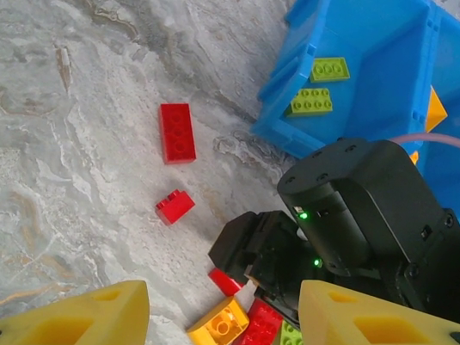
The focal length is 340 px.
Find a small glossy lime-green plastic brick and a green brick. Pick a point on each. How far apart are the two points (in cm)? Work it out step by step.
Small glossy lime-green plastic brick: at (330, 69), depth ~ 47.0 cm
Green brick: at (288, 340), depth ~ 36.0 cm
Difference across the image ~ 33.4 cm
Depth difference = 47.0 - 36.0 = 11.0 cm
Distance = sqrt(difference across the image**2 + depth difference**2) = sqrt(33.4**2 + 11.0**2) = 35.2 cm
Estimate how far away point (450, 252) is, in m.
0.172
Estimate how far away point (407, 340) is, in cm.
6.6
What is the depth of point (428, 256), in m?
0.164
